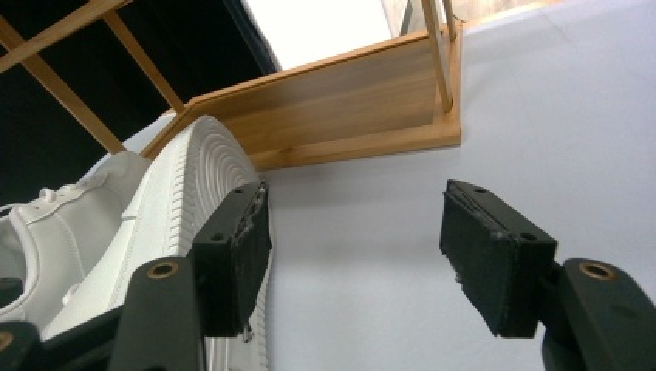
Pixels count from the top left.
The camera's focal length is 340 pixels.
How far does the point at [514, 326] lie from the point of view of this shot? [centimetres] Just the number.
7.5
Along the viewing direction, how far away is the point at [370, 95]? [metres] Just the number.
0.365
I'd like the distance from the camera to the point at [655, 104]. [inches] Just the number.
8.5
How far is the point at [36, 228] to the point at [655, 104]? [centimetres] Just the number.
46.5
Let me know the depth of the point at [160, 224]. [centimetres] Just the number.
16.6
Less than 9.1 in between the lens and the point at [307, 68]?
no
